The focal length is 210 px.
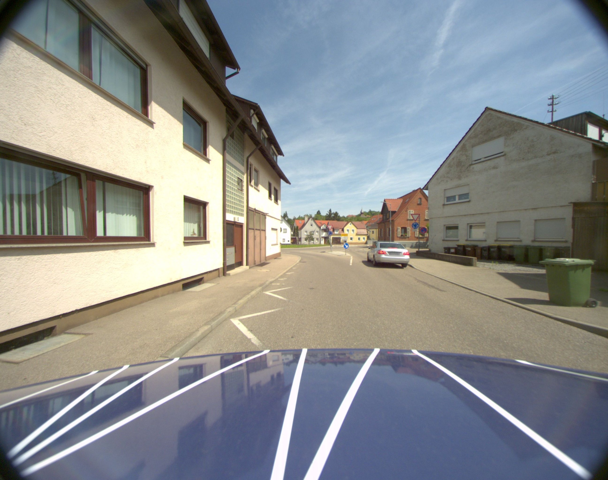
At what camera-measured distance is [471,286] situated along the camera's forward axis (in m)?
8.22

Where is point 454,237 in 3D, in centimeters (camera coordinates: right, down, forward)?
(1237, -44, 1773)

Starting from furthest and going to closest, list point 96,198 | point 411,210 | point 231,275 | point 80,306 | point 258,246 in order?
point 411,210 > point 258,246 > point 231,275 > point 96,198 > point 80,306

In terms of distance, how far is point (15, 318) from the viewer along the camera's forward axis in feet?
9.11

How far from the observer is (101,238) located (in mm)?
4248

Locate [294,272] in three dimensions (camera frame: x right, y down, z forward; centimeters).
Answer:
(-56, 154, 1105)

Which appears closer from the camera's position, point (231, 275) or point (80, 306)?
point (80, 306)

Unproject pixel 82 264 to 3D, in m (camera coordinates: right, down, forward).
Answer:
(-3.72, 0.37, 3.57)

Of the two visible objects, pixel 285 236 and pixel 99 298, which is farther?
pixel 285 236

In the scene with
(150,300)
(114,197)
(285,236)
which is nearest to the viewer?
(114,197)

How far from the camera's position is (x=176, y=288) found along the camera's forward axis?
5.83 m

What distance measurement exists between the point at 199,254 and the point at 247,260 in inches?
153

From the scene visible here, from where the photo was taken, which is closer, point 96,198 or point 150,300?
point 96,198

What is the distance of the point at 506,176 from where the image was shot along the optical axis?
46.6ft

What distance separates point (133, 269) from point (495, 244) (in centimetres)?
1979

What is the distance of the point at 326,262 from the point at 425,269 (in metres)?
7.15

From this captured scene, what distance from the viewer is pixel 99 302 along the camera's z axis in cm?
382

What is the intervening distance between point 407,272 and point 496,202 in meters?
9.32

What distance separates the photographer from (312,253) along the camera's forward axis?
3014 centimetres

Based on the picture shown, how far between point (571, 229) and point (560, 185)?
2979mm

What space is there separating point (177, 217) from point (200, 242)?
56.4 inches

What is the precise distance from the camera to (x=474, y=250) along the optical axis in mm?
15673

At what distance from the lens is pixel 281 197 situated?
18810 millimetres
